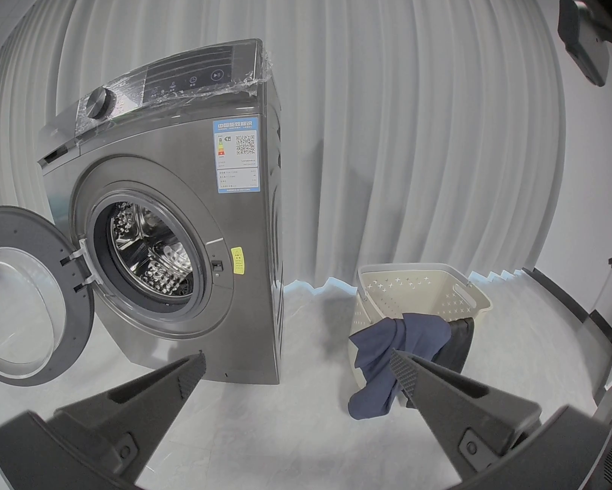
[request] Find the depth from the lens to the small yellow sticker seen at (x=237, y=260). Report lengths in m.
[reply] I'd say 0.34 metres.
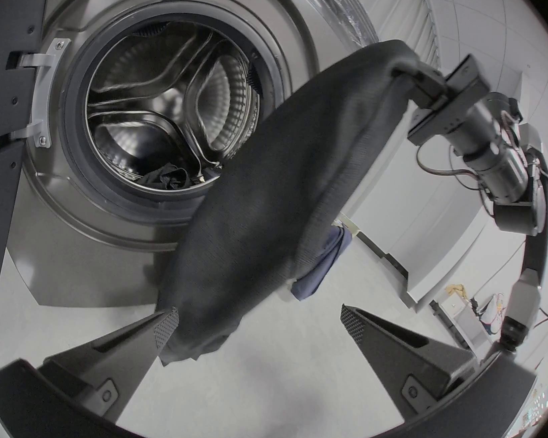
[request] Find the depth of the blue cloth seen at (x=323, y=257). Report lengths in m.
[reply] I'd say 0.63 metres.
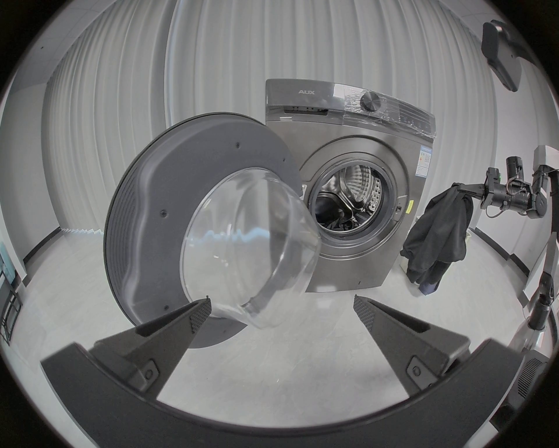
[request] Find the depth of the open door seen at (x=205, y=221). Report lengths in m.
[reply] I'd say 0.18 metres.
